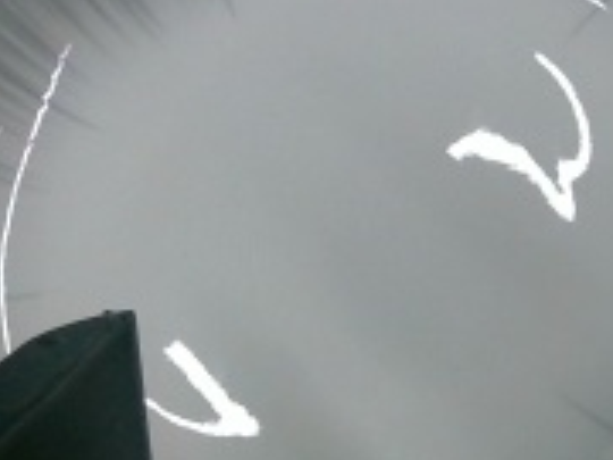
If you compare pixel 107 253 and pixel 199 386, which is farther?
pixel 107 253

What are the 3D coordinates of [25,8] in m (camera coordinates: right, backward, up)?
(-0.065, -0.192, 0.052)

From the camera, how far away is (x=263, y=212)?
0.182 m

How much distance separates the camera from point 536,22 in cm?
17.4

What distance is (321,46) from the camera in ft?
0.642

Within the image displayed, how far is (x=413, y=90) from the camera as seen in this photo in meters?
0.184

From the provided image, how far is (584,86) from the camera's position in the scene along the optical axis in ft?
0.539

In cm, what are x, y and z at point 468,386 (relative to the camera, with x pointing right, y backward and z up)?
(3.3, -14.8, -3.2)

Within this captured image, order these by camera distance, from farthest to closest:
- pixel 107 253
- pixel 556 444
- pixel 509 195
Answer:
pixel 107 253 → pixel 509 195 → pixel 556 444

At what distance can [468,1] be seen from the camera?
0.604ft

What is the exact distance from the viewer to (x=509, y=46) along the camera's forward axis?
0.177 meters

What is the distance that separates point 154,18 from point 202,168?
0.042 metres

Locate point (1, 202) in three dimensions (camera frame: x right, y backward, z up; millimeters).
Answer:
(-71, -189, 6)

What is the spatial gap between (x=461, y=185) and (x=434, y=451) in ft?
0.202

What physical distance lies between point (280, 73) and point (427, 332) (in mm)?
81

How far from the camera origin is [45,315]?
18.0 cm

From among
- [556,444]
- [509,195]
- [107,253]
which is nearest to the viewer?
[556,444]

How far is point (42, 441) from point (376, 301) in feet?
0.334

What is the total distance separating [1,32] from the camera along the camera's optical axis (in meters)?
0.191

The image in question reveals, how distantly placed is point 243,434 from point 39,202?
0.259 ft

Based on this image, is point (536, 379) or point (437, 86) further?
point (437, 86)

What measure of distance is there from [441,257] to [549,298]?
26 millimetres

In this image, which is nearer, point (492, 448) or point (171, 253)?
point (492, 448)
